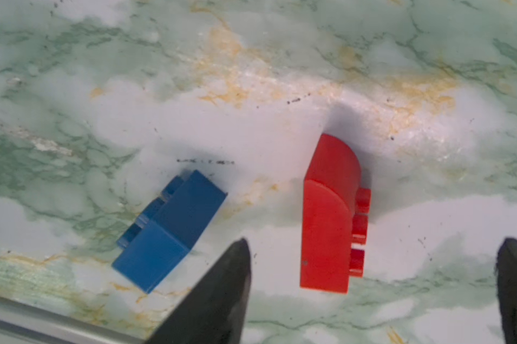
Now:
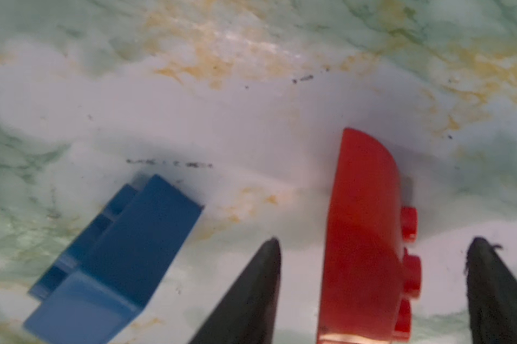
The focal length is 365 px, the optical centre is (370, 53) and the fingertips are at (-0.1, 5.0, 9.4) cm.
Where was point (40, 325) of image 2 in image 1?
[121, 266]
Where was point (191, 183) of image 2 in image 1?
[219, 175]
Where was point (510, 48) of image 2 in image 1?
[423, 78]
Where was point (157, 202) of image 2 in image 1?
[195, 190]
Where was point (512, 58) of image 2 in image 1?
[426, 84]
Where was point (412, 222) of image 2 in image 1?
[366, 198]
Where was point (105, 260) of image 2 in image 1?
[166, 219]
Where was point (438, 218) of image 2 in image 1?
[389, 198]
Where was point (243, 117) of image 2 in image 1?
[255, 127]
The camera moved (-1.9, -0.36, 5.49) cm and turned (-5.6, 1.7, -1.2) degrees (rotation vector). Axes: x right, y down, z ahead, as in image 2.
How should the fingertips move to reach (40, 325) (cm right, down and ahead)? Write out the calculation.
Match in image 1: (121, 266)
Lens distortion: small
Corrected for the turn = (121, 266) rotated by (5.6, -1.7, 1.2) degrees = (114, 219)
Parallax in y = 219 - 325 = -106 px
Pixels from centre = 219 - 53 = 166 px
Depth = (focal length × move down - pixels from centre × move ahead) / parallax = (365 × (-0.36) - 166 × 5.49) / (-106) = (-131.4 - 911.34) / (-106) = -1042.74 / (-106) = 9.8 cm
Right of the camera ≈ -9.0 cm
Down from the camera ≈ 6.9 cm
Offset = (right, down, depth) - fingertips = (-9.0, 6.9, 9.8) - (-0.1, 5.0, 9.4) = (-8.9, 1.9, 0.4) cm
Between the fingers? no
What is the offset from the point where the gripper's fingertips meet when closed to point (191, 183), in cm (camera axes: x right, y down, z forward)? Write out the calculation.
Match in image 1: (219, 175)
Lens distortion: small
Corrected for the turn = (219, 175) rotated by (5.6, -1.7, 1.2) degrees = (208, 135)
Parallax in y = 135 - 183 = -48 px
Pixels from centre = 135 - 53 = 82 px
Depth = (focal length × move down - pixels from centre × move ahead) / parallax = (365 × (-0.36) - 82 × 5.49) / (-48) = (-131.4 - 450.18) / (-48) = -581.58 / (-48) = 12.1 cm
Right of the camera ≈ -6.0 cm
Down from the camera ≈ 4.1 cm
Offset = (right, down, depth) - fingertips = (-6.0, 4.1, 12.1) - (-0.1, 5.0, 9.4) = (-5.9, -0.9, 2.7) cm
Between the fingers? no
